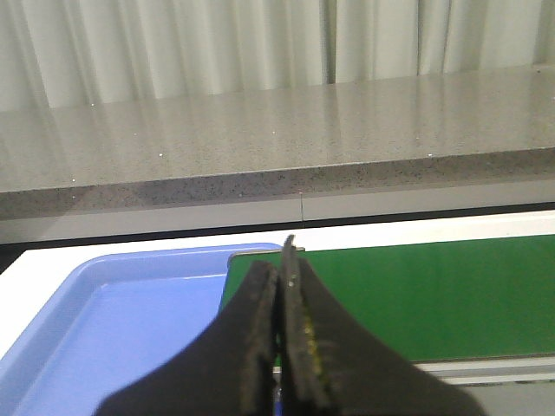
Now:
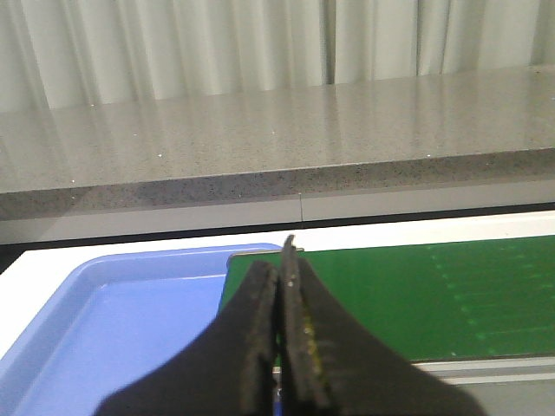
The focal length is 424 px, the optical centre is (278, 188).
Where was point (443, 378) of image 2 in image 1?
[443, 378]
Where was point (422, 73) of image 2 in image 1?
[423, 72]
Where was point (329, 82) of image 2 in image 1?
[329, 82]
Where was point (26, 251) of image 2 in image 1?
[26, 251]
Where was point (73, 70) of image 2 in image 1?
[73, 69]
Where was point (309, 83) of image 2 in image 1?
[309, 82]
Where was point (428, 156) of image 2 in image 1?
[429, 155]
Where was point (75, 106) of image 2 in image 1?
[76, 105]
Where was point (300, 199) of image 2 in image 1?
[301, 199]
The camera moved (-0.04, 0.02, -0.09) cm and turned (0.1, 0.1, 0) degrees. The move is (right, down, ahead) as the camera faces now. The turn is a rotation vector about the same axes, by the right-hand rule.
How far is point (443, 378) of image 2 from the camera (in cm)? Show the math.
Same point in image 1: (443, 378)
Lens distortion: small
With the camera's turn undone = (443, 378) rotated by (-0.1, -0.1, 0) degrees = (442, 379)
Disparity in x = 442 − 443 = -1 px, too small to triangulate
Depth by eye ≈ 29.7 cm
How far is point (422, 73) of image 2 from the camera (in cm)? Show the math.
Same point in image 1: (423, 72)
Lens distortion: small
With the camera's turn undone = (423, 72) rotated by (-0.1, -0.1, 0) degrees = (422, 73)
Disparity in x = 422 − 422 = 0 px, too small to triangulate
Depth by eye ≈ 113.0 cm
